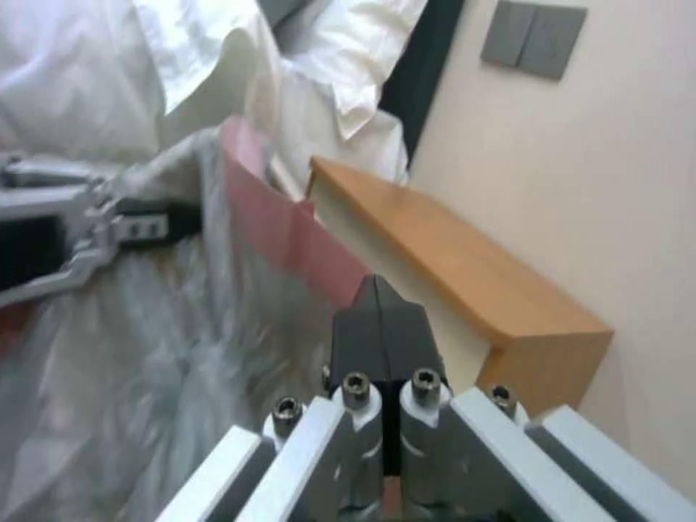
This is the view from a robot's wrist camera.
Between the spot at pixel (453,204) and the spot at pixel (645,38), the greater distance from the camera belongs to the spot at pixel (453,204).
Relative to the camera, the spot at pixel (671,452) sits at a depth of 46.4 cm.
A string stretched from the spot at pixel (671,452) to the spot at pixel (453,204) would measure 45.4 cm.
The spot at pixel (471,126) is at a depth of 72.9 cm.
